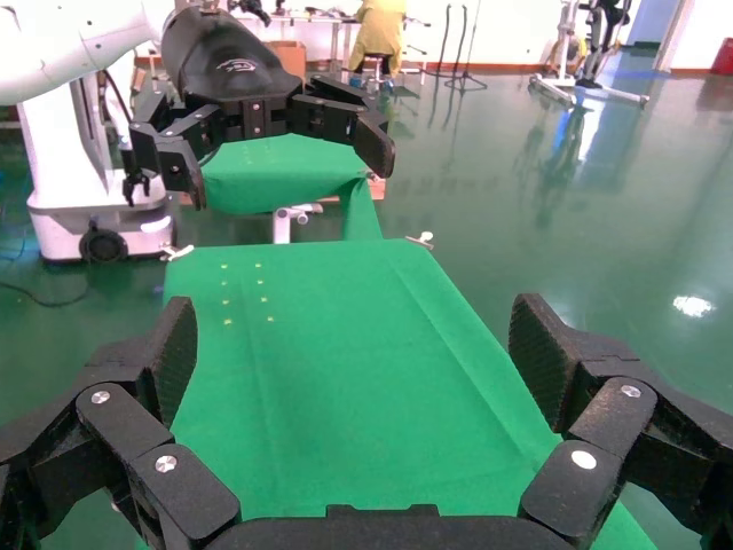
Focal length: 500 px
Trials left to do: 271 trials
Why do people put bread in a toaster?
They do it to make the bread warm, brown and crisp.

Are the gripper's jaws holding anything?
No, the gripper's jaws are empty.

Check: the spot at x=321, y=291 nearer than 0.4m to camera?
No.

So which is further, the spot at x=518, y=59 or the cloth at pixel x=338, y=331?
The spot at x=518, y=59, by depth.

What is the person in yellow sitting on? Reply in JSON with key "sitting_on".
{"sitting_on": "stool"}

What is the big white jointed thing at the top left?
A robot arm

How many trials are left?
271 trials

Can you tell if the spot at x=42, y=362 is more than 0.61m away from the camera?
Yes.

